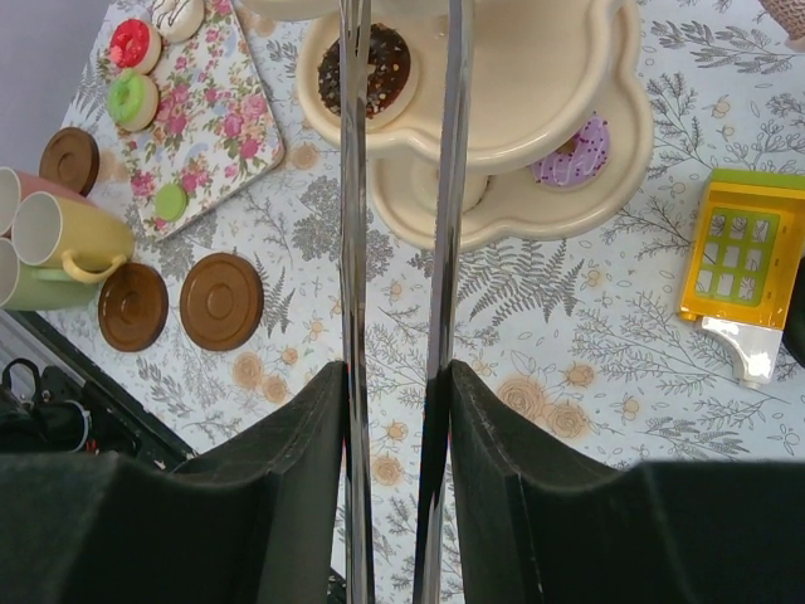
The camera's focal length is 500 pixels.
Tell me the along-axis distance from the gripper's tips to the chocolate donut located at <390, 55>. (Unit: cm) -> 24.5
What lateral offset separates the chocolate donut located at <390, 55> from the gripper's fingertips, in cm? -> 0.8 to the left
